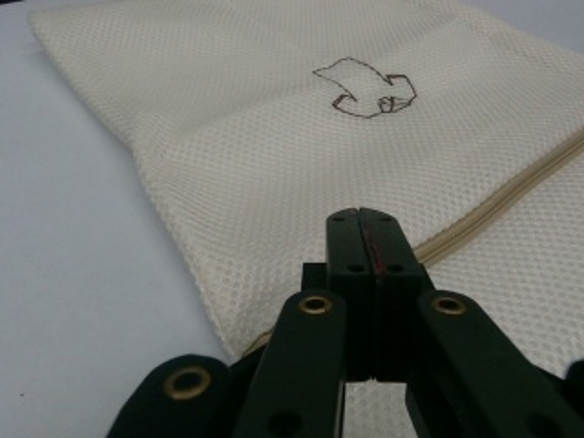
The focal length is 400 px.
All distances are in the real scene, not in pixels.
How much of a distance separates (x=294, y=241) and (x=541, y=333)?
0.104m

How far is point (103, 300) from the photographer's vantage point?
0.165m

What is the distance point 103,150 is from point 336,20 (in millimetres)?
196

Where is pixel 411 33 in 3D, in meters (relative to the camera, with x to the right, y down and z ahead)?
(0.092, -0.142, 0.297)

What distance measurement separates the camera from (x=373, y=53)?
0.277m

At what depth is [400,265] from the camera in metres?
0.079

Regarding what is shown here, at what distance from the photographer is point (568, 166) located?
205 millimetres

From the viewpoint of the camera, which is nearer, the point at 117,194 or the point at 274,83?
the point at 117,194

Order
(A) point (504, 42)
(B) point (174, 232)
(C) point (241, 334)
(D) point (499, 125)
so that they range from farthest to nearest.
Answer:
(A) point (504, 42)
(D) point (499, 125)
(B) point (174, 232)
(C) point (241, 334)

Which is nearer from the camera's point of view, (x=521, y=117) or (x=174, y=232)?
(x=174, y=232)

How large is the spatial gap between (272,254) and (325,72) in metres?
0.151

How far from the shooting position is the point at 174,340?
0.504ft

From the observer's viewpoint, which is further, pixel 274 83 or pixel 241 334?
pixel 274 83

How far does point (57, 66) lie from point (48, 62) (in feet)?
0.070

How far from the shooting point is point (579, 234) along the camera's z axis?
17.6 cm

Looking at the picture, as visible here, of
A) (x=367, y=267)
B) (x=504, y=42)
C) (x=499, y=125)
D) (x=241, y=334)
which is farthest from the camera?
(x=504, y=42)

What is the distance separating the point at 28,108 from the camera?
0.246m

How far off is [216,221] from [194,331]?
1.97 inches

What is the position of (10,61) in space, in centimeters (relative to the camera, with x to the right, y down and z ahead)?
(-19.0, -10.7, 28.0)

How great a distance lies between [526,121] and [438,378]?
8.63 inches

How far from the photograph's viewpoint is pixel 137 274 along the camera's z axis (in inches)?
6.78

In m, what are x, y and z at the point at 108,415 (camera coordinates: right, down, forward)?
(-0.062, 0.067, 0.138)

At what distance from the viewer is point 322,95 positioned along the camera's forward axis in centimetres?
24.5
